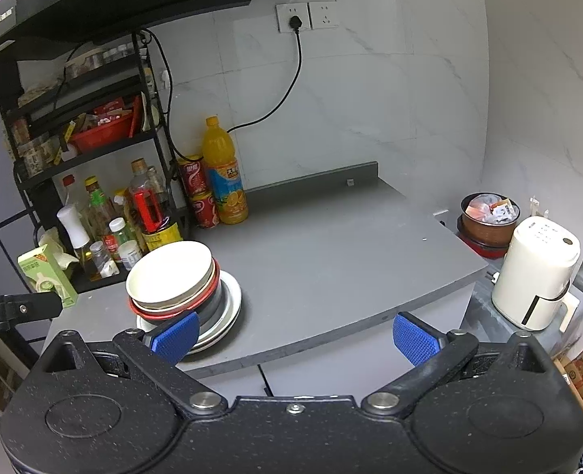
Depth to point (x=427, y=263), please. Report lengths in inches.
22.5 inches
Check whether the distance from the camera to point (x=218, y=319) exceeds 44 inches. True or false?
False
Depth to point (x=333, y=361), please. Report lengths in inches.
20.3 inches
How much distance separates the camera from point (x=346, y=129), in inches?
32.9 inches
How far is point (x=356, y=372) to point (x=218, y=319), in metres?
0.309 metres
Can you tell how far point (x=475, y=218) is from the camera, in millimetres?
876 millimetres
